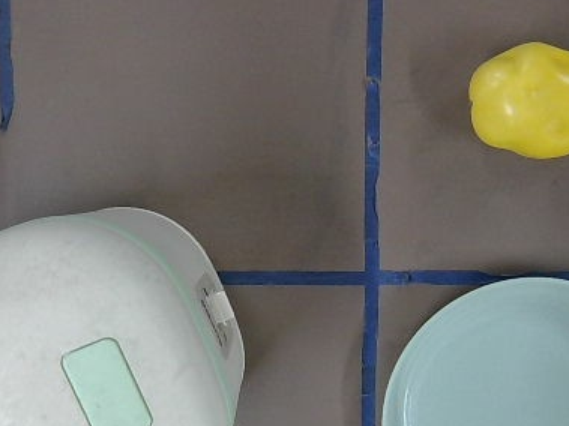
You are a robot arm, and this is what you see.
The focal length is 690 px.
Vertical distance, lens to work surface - 48.0 centimeters
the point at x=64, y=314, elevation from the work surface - 18.8 centimeters
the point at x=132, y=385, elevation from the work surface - 18.8 centimeters
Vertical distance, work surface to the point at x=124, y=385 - 18.8 centimeters
